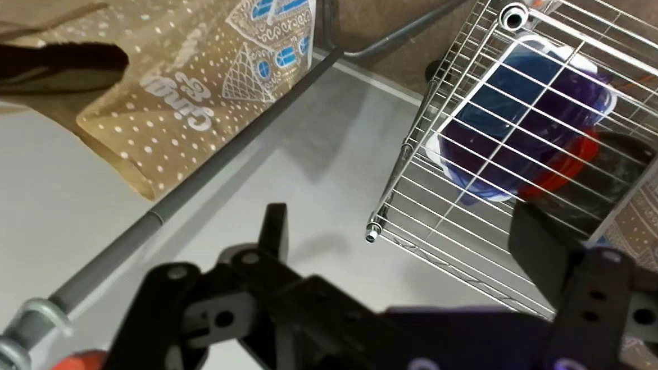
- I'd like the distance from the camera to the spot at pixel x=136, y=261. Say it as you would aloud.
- Sixty-seven centimetres.
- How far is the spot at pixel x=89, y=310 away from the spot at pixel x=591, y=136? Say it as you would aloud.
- Eighty-one centimetres.
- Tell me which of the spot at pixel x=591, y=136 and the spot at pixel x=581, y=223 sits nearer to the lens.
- The spot at pixel x=591, y=136.
